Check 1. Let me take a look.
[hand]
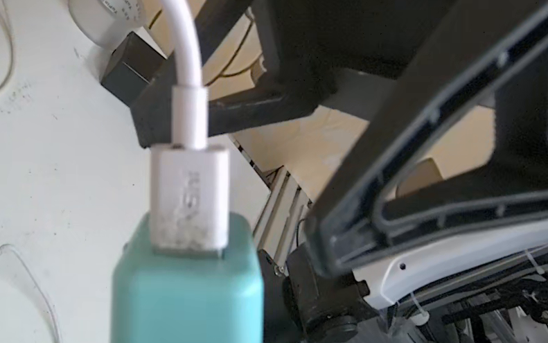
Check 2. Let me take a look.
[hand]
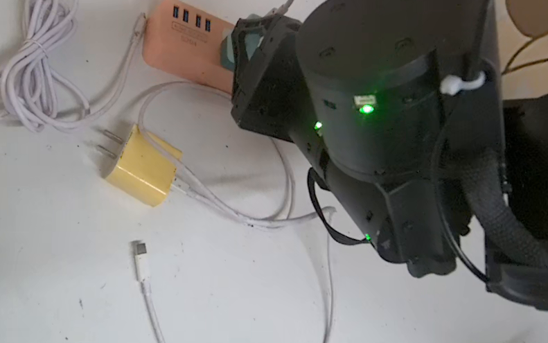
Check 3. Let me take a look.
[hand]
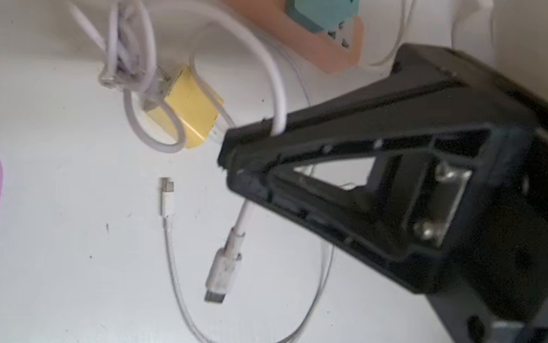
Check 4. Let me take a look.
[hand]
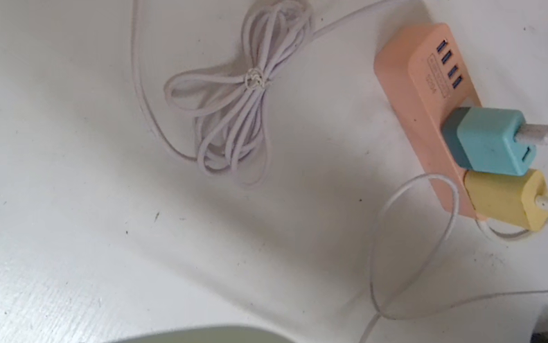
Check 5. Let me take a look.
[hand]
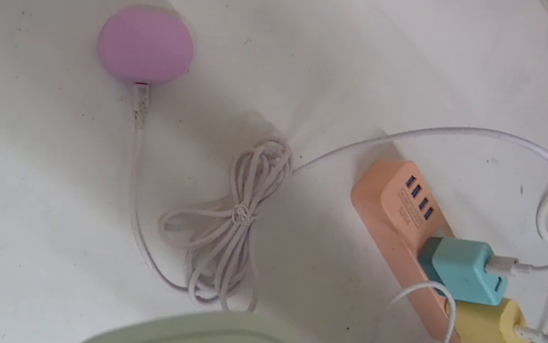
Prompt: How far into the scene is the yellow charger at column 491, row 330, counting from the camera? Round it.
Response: Approximately 39 cm.

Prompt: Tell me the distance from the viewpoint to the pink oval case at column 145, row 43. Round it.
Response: Approximately 27 cm.

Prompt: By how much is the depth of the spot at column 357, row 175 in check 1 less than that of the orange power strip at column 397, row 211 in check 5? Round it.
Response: 28 cm.

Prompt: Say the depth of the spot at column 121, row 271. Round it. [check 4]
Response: Approximately 27 cm.

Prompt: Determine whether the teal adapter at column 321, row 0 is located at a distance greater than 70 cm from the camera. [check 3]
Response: No.

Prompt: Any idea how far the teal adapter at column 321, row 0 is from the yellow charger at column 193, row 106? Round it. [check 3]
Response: Approximately 13 cm.

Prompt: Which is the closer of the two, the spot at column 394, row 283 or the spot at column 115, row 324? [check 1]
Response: The spot at column 115, row 324.

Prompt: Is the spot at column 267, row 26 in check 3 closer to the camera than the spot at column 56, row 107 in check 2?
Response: No.

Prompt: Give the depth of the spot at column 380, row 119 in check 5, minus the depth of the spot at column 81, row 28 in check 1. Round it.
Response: -12 cm.

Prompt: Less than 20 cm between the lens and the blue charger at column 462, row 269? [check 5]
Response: No.

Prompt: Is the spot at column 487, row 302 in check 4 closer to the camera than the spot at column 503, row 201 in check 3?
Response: No.

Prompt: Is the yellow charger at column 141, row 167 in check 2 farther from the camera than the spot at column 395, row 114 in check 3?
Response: Yes.

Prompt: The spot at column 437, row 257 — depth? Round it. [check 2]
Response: Approximately 26 cm.

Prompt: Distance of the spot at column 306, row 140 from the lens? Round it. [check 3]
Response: Approximately 17 cm.

